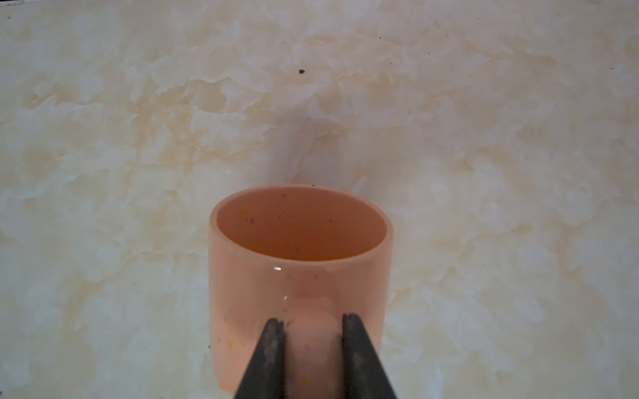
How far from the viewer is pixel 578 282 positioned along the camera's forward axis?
0.763ft

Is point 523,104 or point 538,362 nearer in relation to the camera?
point 538,362

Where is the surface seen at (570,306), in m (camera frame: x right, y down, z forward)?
(0.174, 0.068, 0.231)

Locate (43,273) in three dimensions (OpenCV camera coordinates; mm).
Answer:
(-198, 48, 226)

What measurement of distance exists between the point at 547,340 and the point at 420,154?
144mm

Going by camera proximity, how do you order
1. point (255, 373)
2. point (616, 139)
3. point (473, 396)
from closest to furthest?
point (255, 373) → point (473, 396) → point (616, 139)

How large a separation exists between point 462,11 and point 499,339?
0.244 metres

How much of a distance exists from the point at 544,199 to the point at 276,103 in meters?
0.217

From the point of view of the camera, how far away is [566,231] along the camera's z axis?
23.7cm

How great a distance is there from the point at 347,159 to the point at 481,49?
0.479 ft

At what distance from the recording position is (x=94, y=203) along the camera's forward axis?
0.233 meters

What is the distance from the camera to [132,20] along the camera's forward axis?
0.823ft

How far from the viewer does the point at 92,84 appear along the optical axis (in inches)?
9.58

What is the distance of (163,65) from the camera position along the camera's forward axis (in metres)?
0.246

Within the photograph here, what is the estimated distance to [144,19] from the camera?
0.251 metres

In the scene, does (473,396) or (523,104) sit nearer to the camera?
(473,396)

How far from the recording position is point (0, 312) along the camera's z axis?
8.78 inches

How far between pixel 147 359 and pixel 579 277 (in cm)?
30.4

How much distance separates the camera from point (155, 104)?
24.2 centimetres

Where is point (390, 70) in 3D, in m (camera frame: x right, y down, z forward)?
(0.059, -0.101, 0.249)

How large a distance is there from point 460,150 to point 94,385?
30.1 cm

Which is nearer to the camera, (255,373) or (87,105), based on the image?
(255,373)

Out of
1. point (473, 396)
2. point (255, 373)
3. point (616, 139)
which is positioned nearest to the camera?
point (255, 373)
